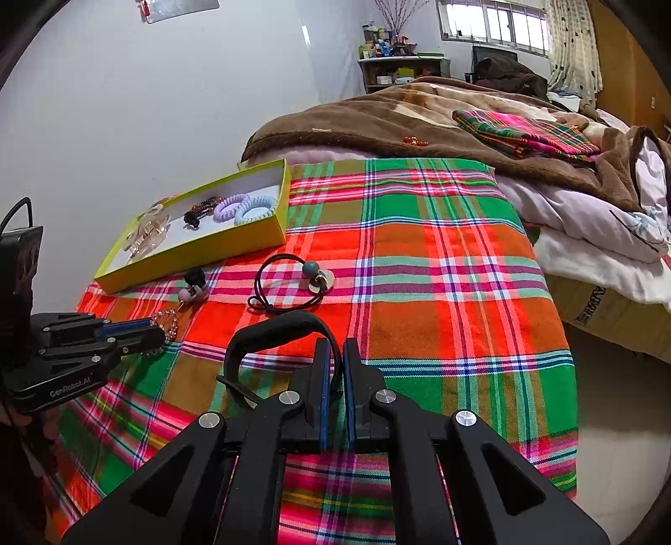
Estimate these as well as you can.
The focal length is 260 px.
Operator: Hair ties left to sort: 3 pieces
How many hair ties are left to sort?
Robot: There are 3 pieces left to sort.
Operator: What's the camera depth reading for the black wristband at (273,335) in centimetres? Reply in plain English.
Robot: I'd say 12.7cm.
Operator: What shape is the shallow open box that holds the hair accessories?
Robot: The box is rectangular.
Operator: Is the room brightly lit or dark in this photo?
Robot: The room is brightly lit.
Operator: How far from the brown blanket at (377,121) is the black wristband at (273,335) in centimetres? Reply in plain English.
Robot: 52.2cm
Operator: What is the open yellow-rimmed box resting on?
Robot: It is resting on a surface covered with a colourful plaid cloth.
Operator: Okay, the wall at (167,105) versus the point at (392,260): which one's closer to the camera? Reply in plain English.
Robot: The point at (392,260), it seems.
